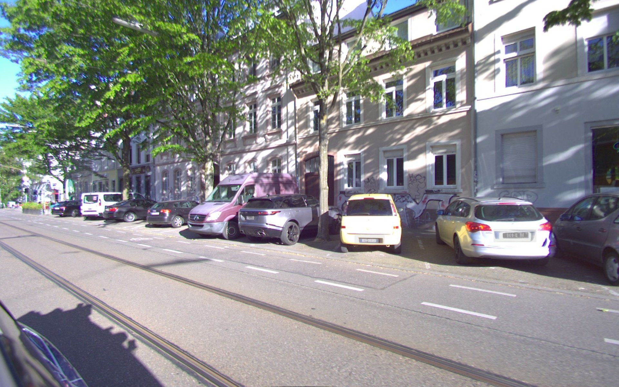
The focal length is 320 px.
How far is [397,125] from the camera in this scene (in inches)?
562

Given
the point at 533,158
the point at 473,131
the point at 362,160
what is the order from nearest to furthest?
the point at 533,158 < the point at 473,131 < the point at 362,160

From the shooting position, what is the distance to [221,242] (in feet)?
38.2

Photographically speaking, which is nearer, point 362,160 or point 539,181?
point 539,181

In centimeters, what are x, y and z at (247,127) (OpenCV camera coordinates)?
(-381, -420, 2140)

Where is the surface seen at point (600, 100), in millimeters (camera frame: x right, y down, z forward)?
(9110, -2742, 9915)

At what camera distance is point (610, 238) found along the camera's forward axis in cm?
573

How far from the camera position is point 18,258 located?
26.8 feet

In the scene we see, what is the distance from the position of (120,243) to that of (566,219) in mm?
13127

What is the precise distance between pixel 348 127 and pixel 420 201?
195 inches

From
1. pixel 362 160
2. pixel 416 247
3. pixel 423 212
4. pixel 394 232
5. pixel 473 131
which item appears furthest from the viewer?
pixel 362 160

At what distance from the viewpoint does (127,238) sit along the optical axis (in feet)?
42.0

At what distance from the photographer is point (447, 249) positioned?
8.85 metres

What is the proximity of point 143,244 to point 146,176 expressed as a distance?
22892 mm

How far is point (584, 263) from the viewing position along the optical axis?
678 cm

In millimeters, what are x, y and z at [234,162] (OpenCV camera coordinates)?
(-4795, -1996, 22041)

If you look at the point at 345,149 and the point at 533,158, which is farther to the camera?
the point at 345,149

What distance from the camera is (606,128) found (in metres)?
12.0

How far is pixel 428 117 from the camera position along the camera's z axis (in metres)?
13.4

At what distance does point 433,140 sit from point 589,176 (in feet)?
16.6

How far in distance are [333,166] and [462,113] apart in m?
8.99

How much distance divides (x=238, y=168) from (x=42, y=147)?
2324 centimetres
